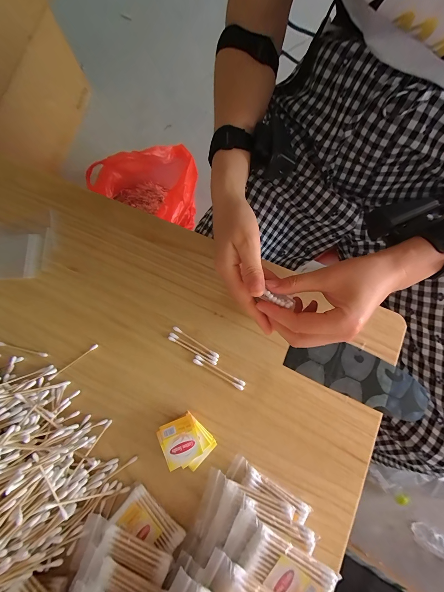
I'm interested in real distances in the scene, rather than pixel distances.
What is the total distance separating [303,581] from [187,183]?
0.915 m

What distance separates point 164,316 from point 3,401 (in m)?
0.198

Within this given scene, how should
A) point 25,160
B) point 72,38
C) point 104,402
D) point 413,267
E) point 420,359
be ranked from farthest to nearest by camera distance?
point 25,160 → point 72,38 → point 420,359 → point 104,402 → point 413,267

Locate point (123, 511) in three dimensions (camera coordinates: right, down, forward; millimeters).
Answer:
(-106, 231, 259)

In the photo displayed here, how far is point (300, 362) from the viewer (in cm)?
31.0

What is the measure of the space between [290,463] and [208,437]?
10.1 cm

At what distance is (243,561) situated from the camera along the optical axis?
0.216 metres

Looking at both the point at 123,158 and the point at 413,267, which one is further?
the point at 123,158

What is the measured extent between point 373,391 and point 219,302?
22.2 cm

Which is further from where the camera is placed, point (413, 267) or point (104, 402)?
point (104, 402)

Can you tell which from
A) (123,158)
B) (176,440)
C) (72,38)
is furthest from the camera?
(123,158)

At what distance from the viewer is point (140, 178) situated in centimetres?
102.4

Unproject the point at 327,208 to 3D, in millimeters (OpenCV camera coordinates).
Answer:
(151, -125, 347)

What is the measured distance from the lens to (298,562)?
207 millimetres

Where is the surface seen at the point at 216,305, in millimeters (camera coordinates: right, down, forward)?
(-7, 13, 331)

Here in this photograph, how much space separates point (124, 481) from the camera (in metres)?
0.278

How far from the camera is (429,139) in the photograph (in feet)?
0.873

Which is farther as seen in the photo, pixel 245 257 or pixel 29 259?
pixel 29 259

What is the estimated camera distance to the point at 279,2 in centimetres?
24.8

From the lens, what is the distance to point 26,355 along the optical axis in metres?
0.320

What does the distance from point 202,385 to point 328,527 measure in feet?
0.666

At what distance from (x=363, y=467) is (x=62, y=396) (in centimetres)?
37.0

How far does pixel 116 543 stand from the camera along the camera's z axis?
0.775 feet
